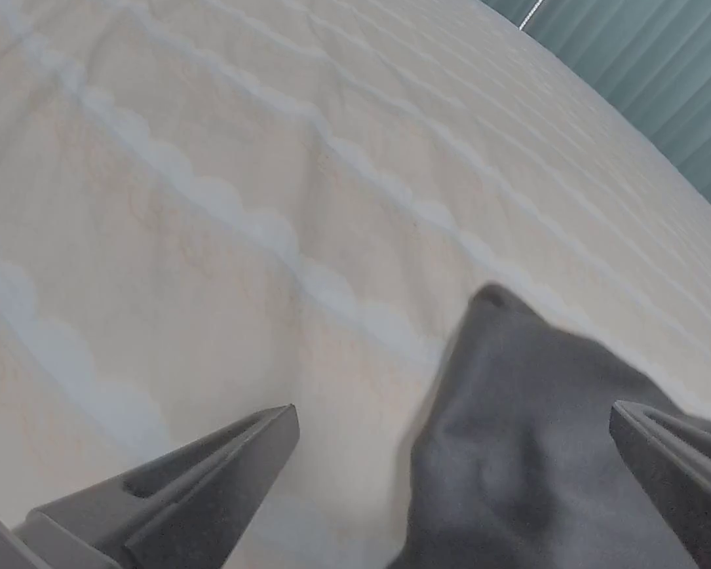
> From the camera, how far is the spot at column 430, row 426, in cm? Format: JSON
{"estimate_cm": 11.2}
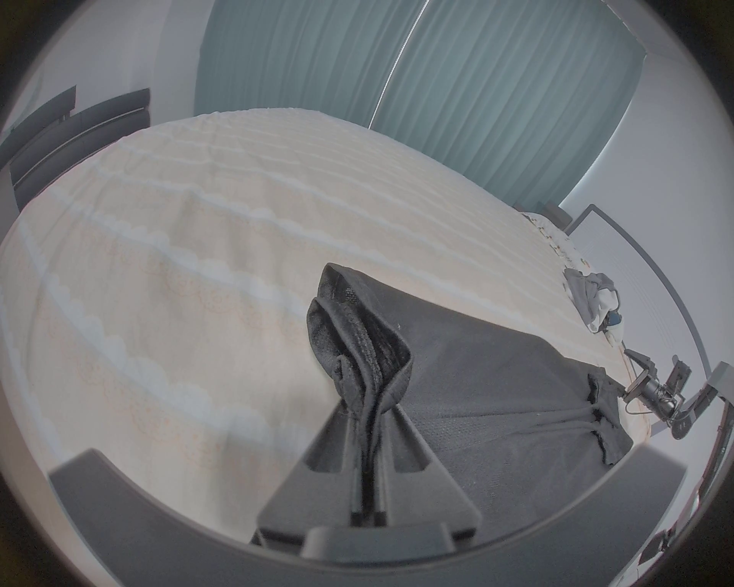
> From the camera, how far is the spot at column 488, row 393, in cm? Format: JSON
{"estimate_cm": 13.7}
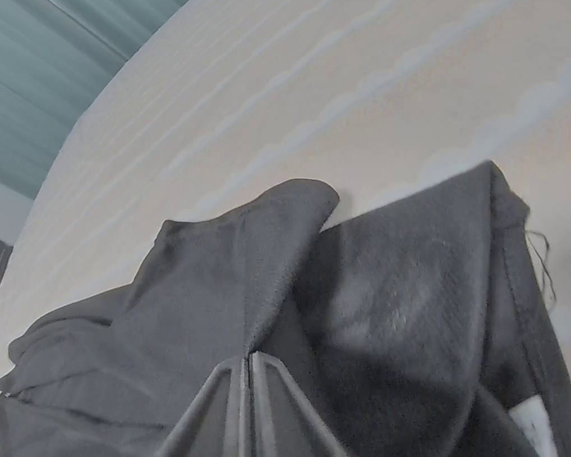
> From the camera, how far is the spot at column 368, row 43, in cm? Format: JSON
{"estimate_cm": 18.2}
